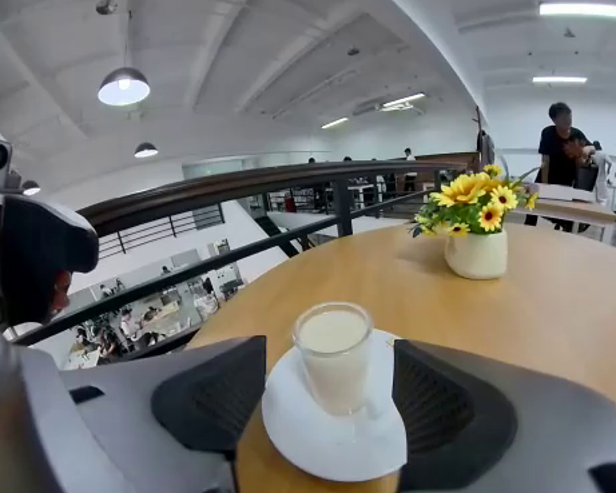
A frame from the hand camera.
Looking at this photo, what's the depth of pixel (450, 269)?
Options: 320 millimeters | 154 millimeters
320 millimeters
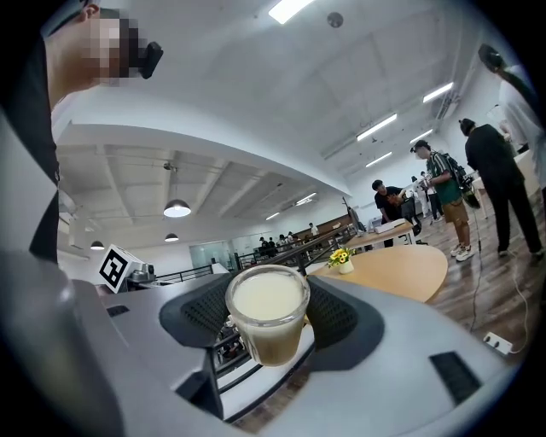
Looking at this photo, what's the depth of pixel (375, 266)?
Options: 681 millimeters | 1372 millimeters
681 millimeters
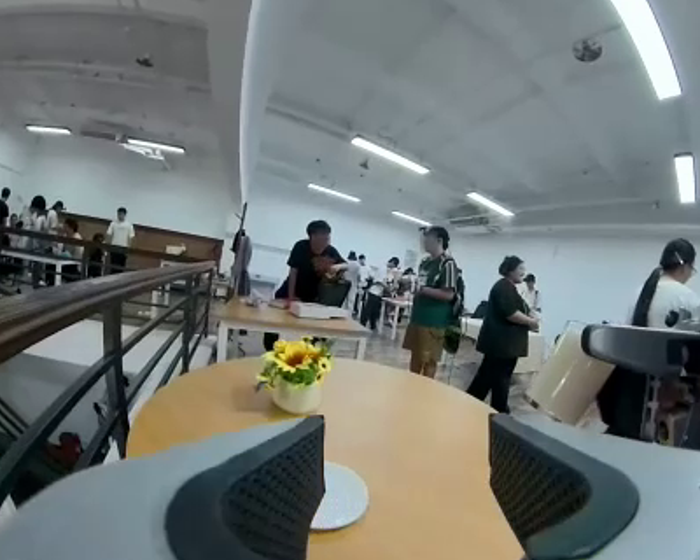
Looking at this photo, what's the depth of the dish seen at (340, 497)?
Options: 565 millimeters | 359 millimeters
359 millimeters
